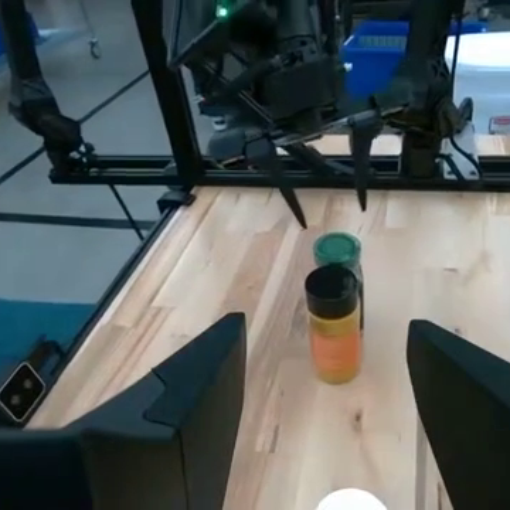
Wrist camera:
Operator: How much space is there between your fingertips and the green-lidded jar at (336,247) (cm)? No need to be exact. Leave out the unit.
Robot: 32
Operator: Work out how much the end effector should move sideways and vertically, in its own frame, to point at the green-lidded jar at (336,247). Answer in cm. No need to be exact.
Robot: 4 to the right / 8 down
